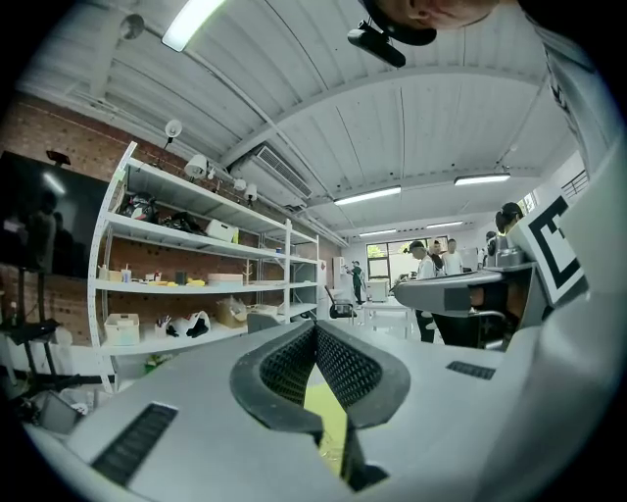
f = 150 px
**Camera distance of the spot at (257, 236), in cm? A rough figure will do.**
That's 319 centimeters.

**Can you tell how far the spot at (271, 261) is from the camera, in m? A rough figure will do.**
The spot at (271, 261) sits about 3.52 meters away.

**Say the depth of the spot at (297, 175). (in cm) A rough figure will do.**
I'd estimate 292 centimeters.

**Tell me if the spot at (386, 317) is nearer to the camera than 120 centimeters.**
no

